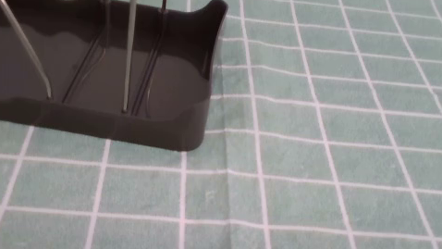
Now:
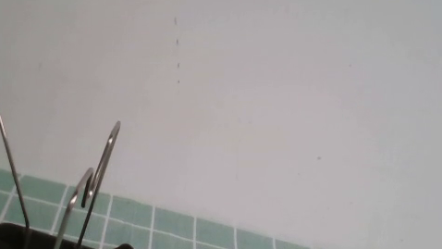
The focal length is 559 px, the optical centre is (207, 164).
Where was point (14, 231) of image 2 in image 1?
[93, 4]
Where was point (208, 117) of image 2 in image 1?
out of view
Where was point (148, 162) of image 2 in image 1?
out of view
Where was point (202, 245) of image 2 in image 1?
[301, 4]
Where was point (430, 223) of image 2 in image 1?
out of view
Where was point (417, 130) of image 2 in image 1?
out of view
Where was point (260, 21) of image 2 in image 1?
out of view
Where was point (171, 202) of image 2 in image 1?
out of view
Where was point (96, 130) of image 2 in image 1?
out of view
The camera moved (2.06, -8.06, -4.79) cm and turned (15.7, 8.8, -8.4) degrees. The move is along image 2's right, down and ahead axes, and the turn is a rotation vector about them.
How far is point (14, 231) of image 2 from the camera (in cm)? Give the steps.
Match in image 1: (93, 4)
Lens distortion: small
Without the rotation = (93, 4) rotated by (-15.7, -8.8, 8.4) degrees = (21, 137)
Disparity in y = 137 − 231 = -94 px
Pixels from centre = 137 − 164 = -27 px
Depth = (focal length × move down − pixels from centre × move ahead) ÷ disparity = (559 × (-8.06) − (-27) × (-4.79)) ÷ (-94) = (-4505.54 − 129.33) ÷ (-94) = -4634.87 ÷ (-94) = 49.3 cm
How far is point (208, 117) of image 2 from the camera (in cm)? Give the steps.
Match in image 1: out of view, so can't triangulate
Depth by eye ≈ 60.4 cm
